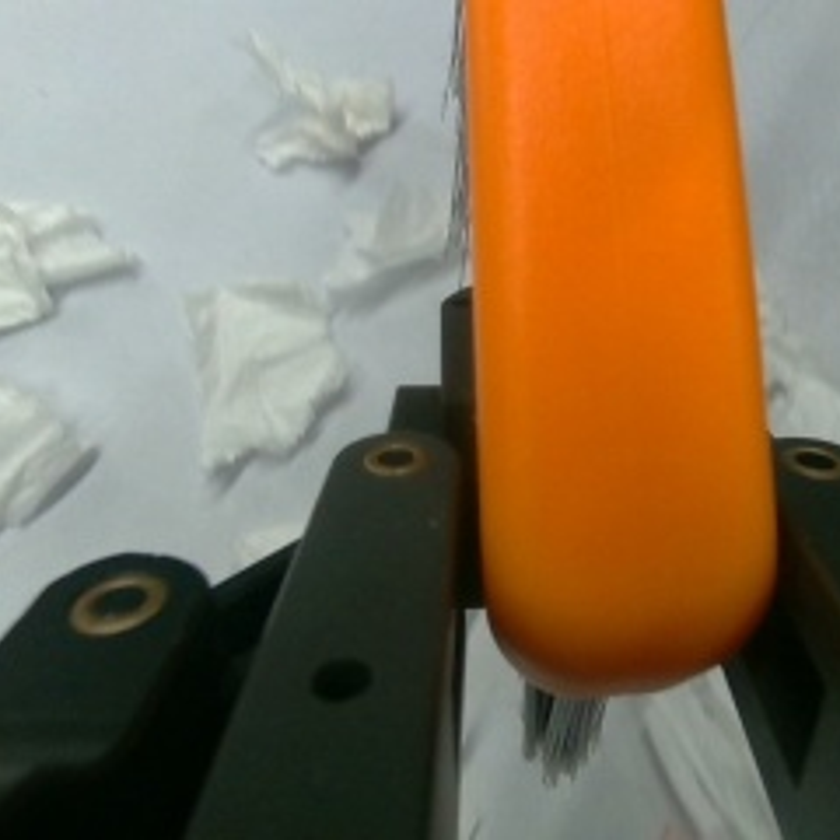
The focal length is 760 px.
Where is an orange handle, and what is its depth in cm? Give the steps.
Pixel: (628, 470)
Edges: (478, 350), (758, 339)
Size in the image = √((758 − 478)² + (350 − 339)²) = 280 px
Physical size ≈ 2.7 cm
Depth = focal length × physical size / size in the image = 760 × 2.7 / 280 = 7.3 cm
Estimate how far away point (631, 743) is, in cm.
15.8
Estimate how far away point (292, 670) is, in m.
0.055
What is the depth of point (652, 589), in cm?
6.9
